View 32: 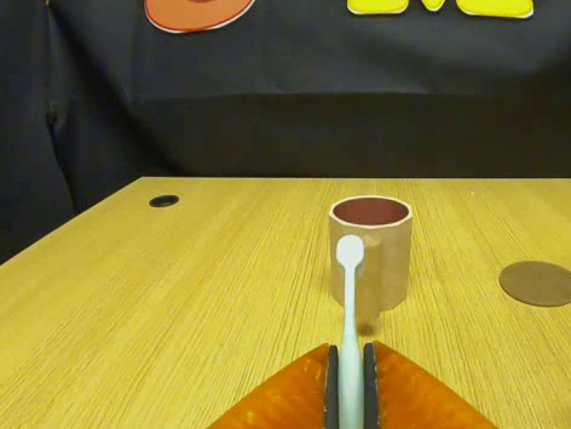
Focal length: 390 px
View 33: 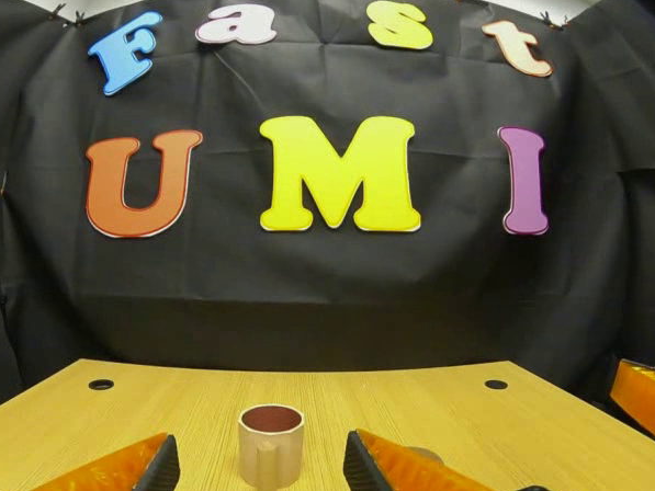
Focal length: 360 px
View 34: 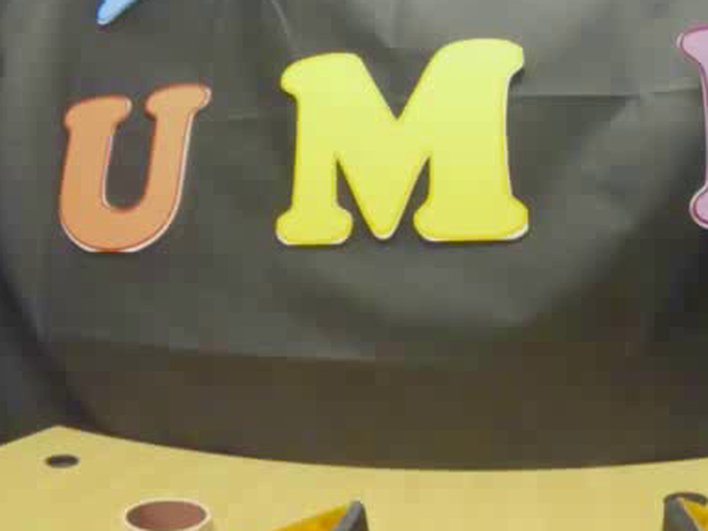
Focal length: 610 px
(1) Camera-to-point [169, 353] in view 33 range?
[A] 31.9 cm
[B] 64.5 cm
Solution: B
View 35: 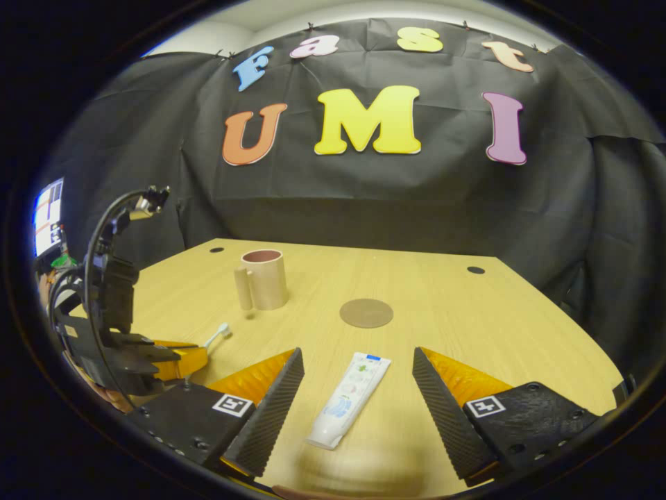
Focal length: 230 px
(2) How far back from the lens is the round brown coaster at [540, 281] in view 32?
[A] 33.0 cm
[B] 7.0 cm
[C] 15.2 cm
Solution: A
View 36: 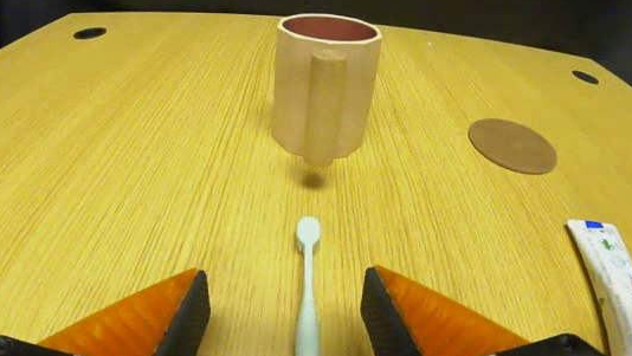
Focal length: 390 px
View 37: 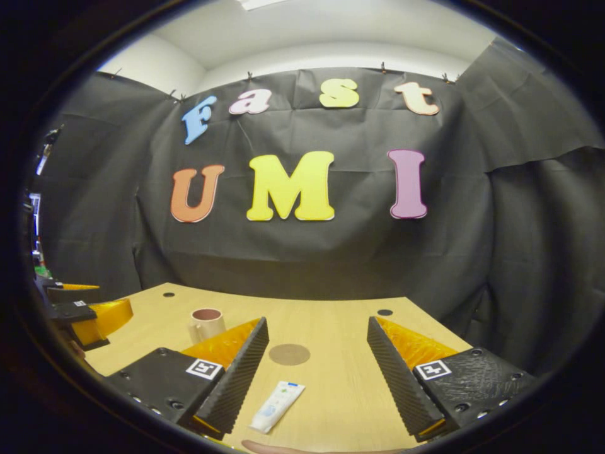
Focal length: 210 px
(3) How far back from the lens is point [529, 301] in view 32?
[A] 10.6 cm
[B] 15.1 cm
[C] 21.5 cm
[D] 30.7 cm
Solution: D
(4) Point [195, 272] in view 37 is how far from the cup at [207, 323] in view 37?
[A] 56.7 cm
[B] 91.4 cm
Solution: A
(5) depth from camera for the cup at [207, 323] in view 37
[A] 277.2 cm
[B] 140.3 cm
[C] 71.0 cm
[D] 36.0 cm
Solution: D
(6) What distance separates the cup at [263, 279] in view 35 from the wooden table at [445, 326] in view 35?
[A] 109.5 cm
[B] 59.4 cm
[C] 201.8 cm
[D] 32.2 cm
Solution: D
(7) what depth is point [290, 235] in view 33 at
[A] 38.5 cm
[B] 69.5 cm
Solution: B
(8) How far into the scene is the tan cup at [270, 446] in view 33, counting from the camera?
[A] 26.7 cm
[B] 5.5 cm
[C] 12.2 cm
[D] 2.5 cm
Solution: A
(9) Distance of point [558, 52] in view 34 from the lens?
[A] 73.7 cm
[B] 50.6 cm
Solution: A
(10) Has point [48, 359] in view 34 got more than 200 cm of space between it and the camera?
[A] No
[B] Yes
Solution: A
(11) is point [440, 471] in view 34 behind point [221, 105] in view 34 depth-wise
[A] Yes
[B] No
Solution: B
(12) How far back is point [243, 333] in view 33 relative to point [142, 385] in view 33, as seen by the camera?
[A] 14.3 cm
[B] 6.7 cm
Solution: A
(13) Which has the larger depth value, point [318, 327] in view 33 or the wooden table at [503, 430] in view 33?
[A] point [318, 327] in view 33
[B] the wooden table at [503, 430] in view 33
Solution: A
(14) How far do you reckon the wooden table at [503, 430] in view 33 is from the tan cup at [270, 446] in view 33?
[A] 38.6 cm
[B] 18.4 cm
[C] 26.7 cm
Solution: A
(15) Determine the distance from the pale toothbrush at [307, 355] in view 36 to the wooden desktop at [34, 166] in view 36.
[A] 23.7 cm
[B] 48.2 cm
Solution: A
